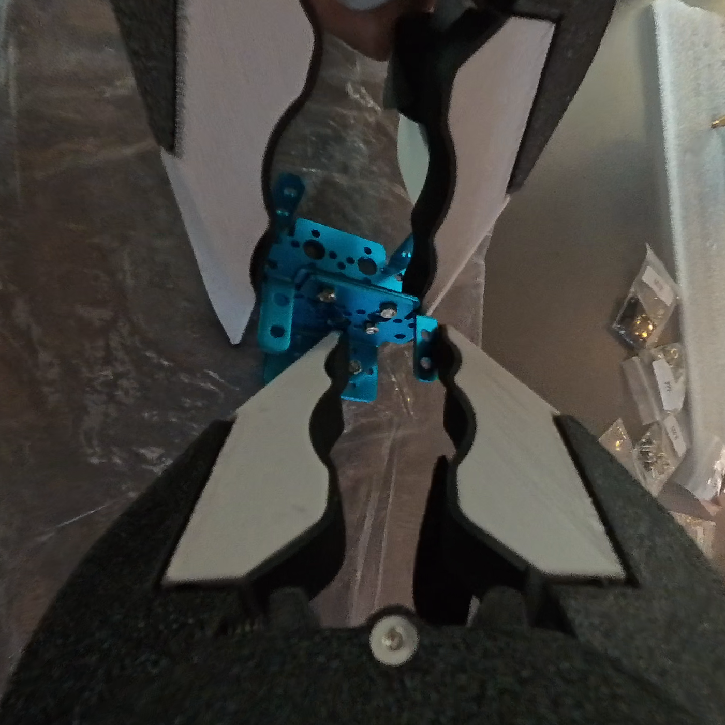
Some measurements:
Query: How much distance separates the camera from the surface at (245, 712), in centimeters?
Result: 4.6 cm.
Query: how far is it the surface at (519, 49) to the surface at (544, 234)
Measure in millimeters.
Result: 124 mm.
